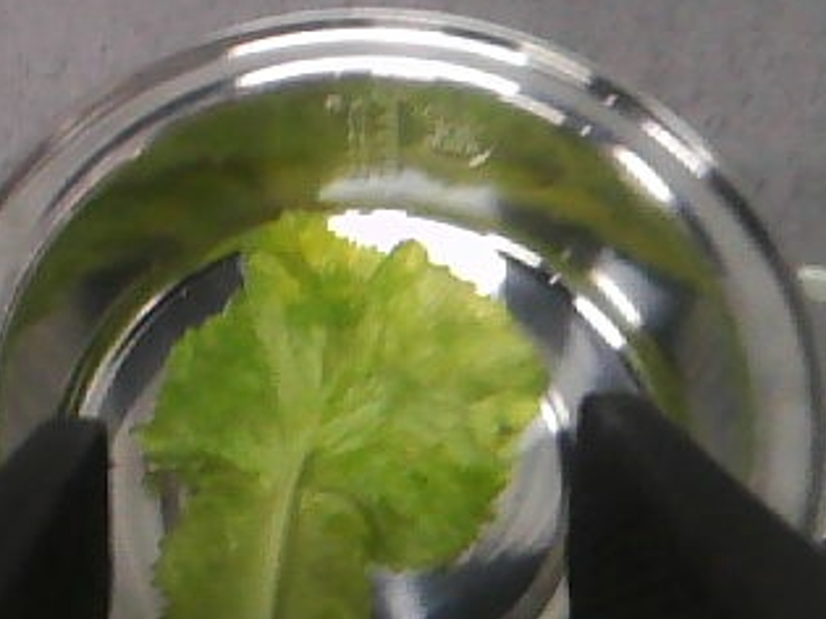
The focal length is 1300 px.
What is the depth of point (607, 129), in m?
0.39
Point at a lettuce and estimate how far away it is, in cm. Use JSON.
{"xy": [339, 418], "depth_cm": 38.8}
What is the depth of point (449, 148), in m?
0.42
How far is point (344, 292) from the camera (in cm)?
42.1
